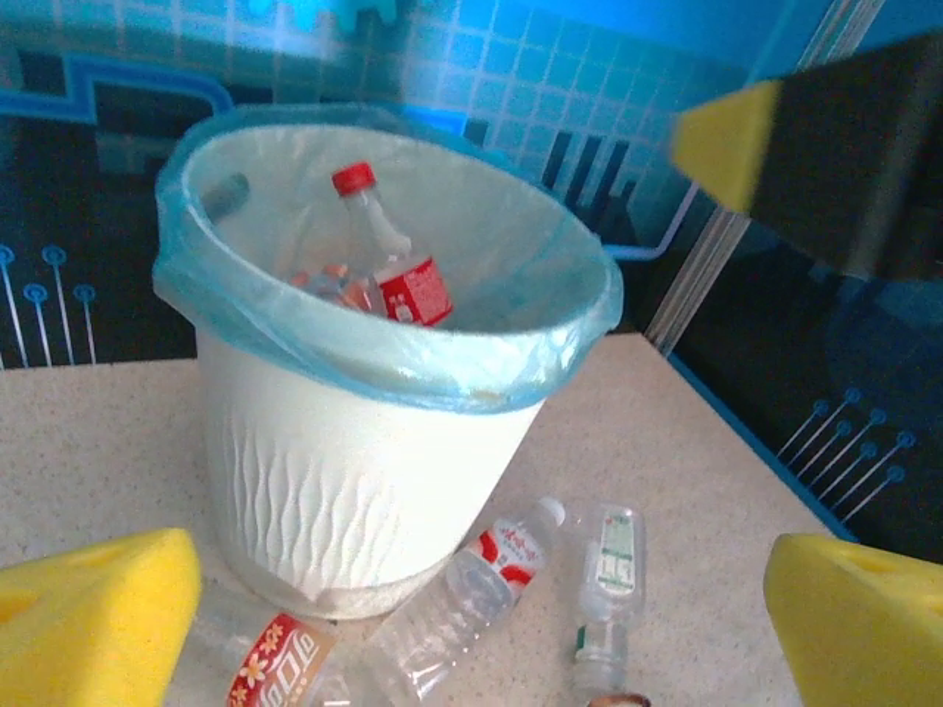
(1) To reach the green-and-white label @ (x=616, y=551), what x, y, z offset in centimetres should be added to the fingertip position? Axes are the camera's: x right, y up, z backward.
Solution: [12.4, -13.7, -39.9]
